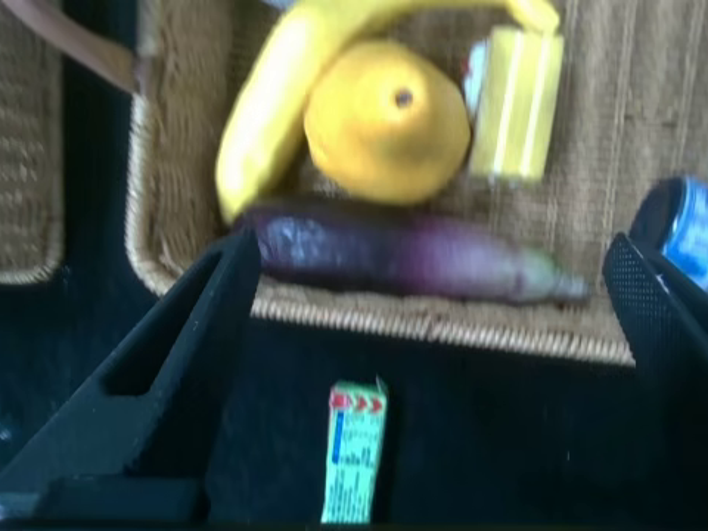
Is the snack pack at pixel x=353, y=449 further back in the scene than the eggplant at pixel x=400, y=252? True or false?
True.
Is the point at x=471, y=273 further back in the scene than the point at x=61, y=503? True or false?
True.
Is the point at x=280, y=509 further back in the scene than the point at x=595, y=502? True or false?
True.
Tell me the distance between the camera and the point at x=493, y=165. No need to be exact. Reply in plain English.
The depth at the point at x=493, y=165 is 21 cm.
What's the distance from my viewpoint to the point at x=304, y=301? No need to be exact. Reply in plain English.
Judging by eye, the point at x=304, y=301 is 20 cm from the camera.
distance from camera to the point at x=280, y=127? No need to be exact. Reply in plain English.
The camera is separated from the point at x=280, y=127 by 22 cm.
